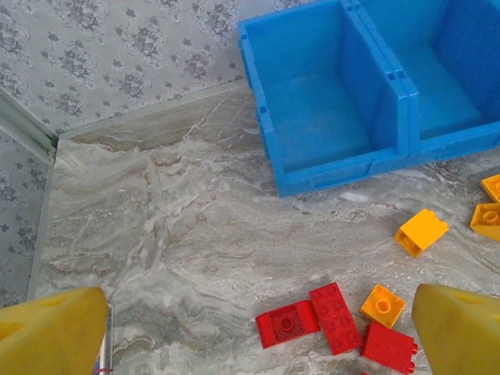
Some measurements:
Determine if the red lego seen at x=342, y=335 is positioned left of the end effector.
no
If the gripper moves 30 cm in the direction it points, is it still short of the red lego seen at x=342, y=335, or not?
no
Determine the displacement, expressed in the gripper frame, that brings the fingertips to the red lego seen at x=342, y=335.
right by 8.4 cm, then down by 18.7 cm, then forward by 13.9 cm
